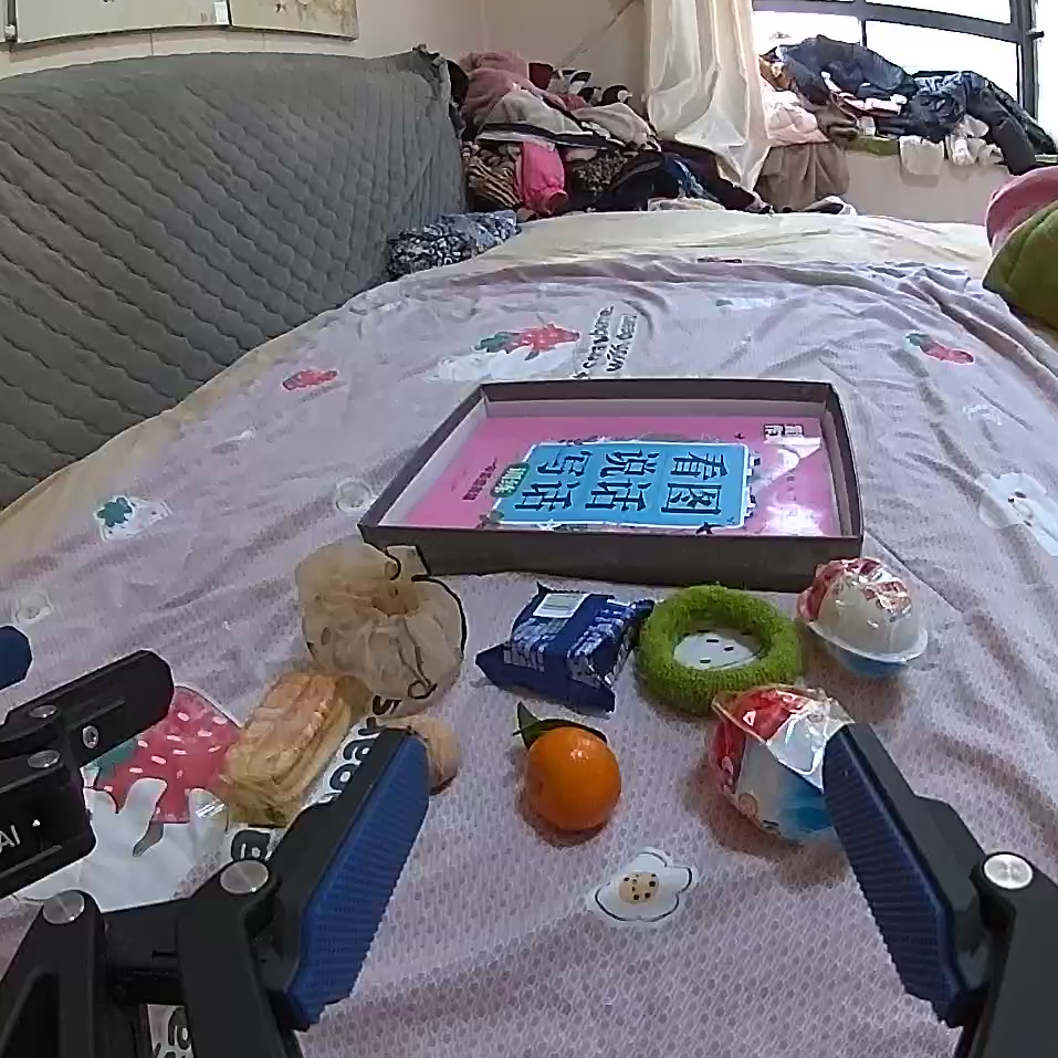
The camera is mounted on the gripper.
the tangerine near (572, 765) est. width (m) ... 0.03
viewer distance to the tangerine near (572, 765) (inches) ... 9
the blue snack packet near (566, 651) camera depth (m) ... 0.29
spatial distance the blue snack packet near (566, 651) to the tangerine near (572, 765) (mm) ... 66
